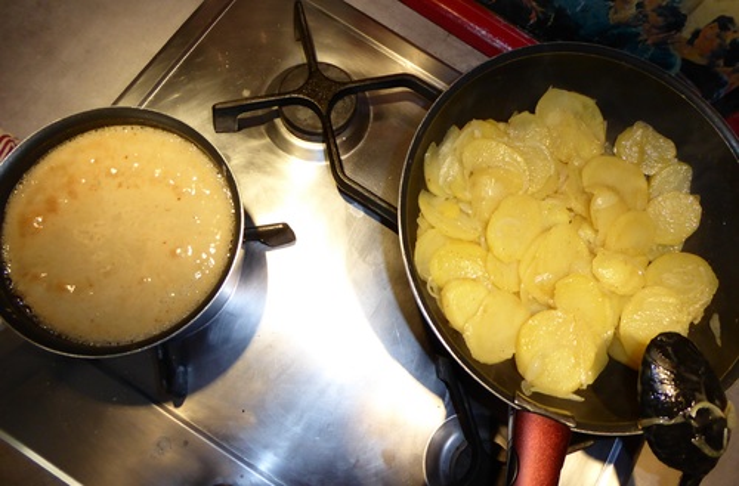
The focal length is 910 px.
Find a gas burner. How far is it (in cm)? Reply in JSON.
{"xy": [309, 124], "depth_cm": 74.5}
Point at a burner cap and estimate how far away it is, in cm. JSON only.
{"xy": [306, 115], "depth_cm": 74.8}
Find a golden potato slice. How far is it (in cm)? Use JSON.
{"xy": [557, 353], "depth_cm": 67.2}
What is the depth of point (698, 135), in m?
0.715
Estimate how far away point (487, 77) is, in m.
0.700
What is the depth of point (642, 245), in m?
0.704
